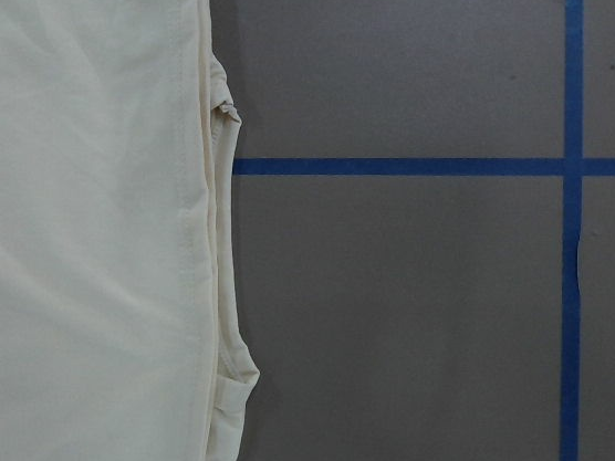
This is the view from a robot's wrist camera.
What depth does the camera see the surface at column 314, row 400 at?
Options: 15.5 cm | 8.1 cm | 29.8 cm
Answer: 29.8 cm
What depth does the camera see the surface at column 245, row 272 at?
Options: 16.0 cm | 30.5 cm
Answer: 30.5 cm
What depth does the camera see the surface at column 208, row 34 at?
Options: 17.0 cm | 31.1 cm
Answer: 31.1 cm
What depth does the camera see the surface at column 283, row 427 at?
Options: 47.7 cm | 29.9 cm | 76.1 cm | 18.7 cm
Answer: 29.9 cm
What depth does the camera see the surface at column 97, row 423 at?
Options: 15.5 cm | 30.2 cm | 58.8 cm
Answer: 30.2 cm
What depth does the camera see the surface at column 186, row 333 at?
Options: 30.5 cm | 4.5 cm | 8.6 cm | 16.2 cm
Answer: 30.5 cm
